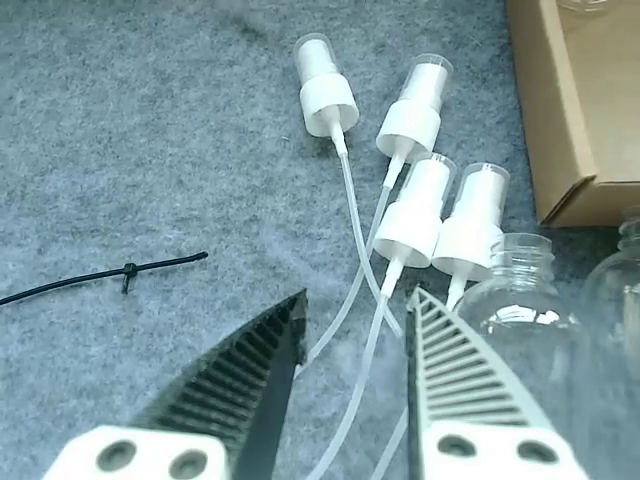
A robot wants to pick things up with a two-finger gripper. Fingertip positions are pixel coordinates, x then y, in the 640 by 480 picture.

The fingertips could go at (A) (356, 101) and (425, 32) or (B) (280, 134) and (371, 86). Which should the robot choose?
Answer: B

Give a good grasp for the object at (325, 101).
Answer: [[278, 127], [375, 92]]

